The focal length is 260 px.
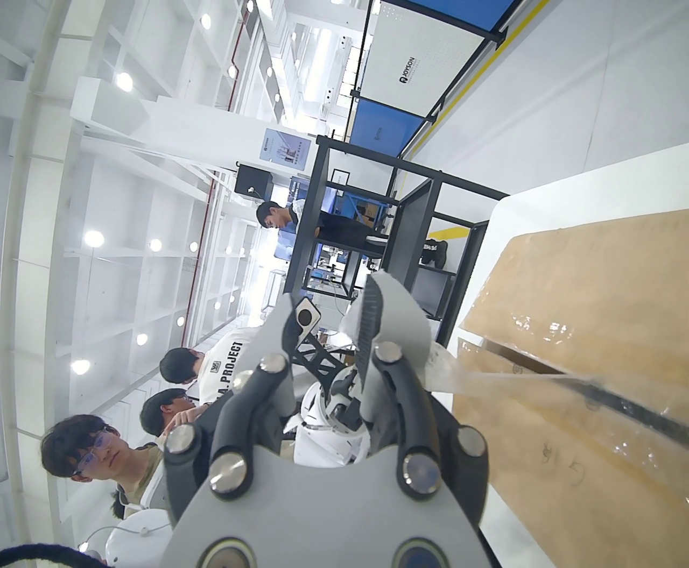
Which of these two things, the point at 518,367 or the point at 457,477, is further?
the point at 518,367

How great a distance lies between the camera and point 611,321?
164 millimetres

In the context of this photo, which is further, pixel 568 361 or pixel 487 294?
pixel 487 294

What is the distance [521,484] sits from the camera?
0.663 ft

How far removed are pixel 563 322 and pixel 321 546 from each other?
24.5 centimetres

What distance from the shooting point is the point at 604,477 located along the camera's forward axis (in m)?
0.145

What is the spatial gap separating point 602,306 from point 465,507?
20.1cm

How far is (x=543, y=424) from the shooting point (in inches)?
7.77

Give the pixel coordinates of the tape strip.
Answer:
(485,376)

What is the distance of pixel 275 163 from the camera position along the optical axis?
3.408m

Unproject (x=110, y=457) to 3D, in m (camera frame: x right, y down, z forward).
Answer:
(-0.671, 0.505, 0.742)

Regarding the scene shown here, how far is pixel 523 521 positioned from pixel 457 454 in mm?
223

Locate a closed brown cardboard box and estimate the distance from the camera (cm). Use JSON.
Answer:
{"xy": [593, 279], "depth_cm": 18.3}

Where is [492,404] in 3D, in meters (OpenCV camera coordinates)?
(0.160, 0.119, 0.258)

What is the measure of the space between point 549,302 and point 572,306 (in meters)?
0.023

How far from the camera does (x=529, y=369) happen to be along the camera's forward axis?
0.225m

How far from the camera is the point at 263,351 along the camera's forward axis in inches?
3.59

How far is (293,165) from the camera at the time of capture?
11.240ft

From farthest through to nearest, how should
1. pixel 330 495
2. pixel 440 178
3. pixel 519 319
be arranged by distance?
pixel 440 178 > pixel 519 319 > pixel 330 495
